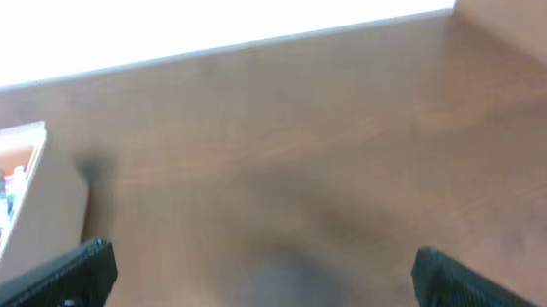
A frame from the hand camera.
- If I drew a straight line from pixel (339,90) to pixel (282,168), how long would it be? In cm, please.
= 19.0
- Find the depth of pixel (359,102). In cm, please.
= 49.7
- Which is closer: pixel (250,121), pixel (41,55)?
= pixel (250,121)
- Does pixel (270,137) lie farther from the camera than pixel (261,212)? Return a boolean.
= True
- Of pixel (282,168) and pixel (339,90), which one is farther from the camera?
= pixel (339,90)
